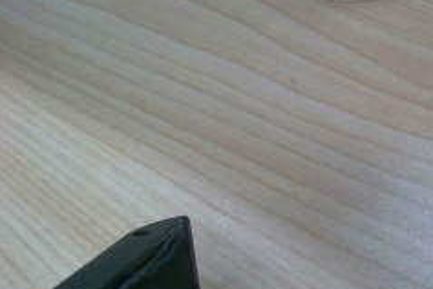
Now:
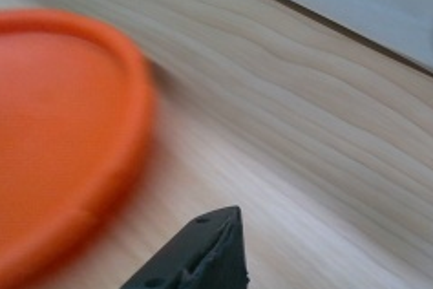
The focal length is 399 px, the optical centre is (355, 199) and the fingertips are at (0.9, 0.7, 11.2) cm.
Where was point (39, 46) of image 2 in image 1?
out of view
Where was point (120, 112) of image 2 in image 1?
out of view
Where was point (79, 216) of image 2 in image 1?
out of view
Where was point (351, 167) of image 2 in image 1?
[186, 95]
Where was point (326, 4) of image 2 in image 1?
out of view
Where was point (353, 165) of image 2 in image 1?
[188, 93]
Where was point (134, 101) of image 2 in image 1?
out of view
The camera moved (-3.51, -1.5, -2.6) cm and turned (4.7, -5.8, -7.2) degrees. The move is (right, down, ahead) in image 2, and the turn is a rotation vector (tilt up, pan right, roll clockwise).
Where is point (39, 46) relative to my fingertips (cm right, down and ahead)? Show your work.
Match in image 1: out of view, so can't triangulate
Estimated depth ~ 18.3 cm
Right of the camera ~ -14.7 cm
Down from the camera ~ -7.1 cm
From the fingertips = (right, down, depth) - fingertips = (-14.7, -7.1, 18.3) - (0.9, 0.7, 11.2) = (-15.6, -7.8, 7.1) cm
Between the fingers? no
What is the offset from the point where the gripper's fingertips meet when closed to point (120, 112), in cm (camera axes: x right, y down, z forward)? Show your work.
Match in image 1: out of view, so can't triangulate
Estimated depth ~ 16.7 cm
Right of the camera = (x - centre x) * depth / focal length = (120 - 355) * 16.7 / 399 = -9.8 cm
Down from the camera = (y - centre y) * depth / focal length = (112 - 199) * 16.7 / 399 = -3.6 cm
From the fingertips = (right, down, depth) - fingertips = (-9.8, -3.6, 16.7) - (0.9, 0.7, 11.2) = (-10.7, -4.3, 5.5) cm
Between the fingers? no
